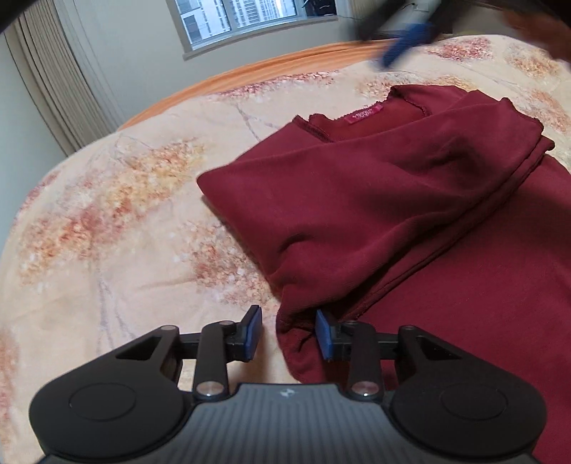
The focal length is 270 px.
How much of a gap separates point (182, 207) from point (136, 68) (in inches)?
87.28

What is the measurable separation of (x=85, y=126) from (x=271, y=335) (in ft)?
7.826

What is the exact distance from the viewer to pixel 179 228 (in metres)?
0.218

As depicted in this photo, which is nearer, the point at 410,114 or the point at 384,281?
the point at 384,281

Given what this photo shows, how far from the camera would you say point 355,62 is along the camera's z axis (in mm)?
812

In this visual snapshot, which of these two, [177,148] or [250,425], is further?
[177,148]

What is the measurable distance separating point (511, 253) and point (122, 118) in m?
2.456

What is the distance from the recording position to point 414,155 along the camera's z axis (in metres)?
0.233

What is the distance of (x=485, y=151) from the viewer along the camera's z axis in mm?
225

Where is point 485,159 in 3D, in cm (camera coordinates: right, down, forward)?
(20.8, -9.6, 21.6)

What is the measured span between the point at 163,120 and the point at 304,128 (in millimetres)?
229

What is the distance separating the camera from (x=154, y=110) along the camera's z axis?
2.890ft

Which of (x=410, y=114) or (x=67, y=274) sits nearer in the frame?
(x=67, y=274)

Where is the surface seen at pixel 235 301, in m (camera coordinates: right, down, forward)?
(-0.038, 0.037, 0.180)

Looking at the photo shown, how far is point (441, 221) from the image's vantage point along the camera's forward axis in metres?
0.184

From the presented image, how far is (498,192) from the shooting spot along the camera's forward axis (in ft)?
0.633

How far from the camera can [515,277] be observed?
149 mm
